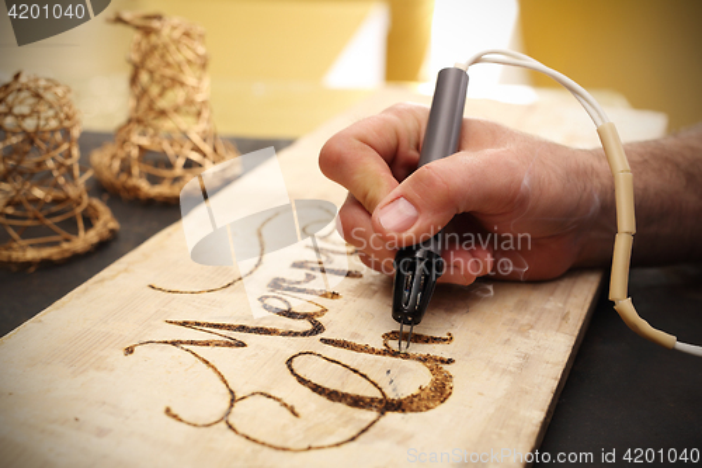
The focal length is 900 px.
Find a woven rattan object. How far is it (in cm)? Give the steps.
Location: (162, 114)
Opposite edges: (152, 198), (174, 18)
Apparent size = √((174 − 152)² + (198 − 18)²) = 181 px
True size ≈ 12.8 cm
Depth = focal length × true size / apparent size = 900 × 12.8 / 181 = 63.6 cm
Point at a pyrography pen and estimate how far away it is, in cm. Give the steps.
Location: (427, 253)
Opposite edges: (399, 349), (455, 68)
Apparent size = √((455 − 399)² + (349 − 68)²) = 287 px
True size ≈ 13.3 cm
Depth = focal length × true size / apparent size = 900 × 13.3 / 287 = 41.7 cm
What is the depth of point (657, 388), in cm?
42.2
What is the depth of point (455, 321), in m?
0.435
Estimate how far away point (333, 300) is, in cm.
45.1
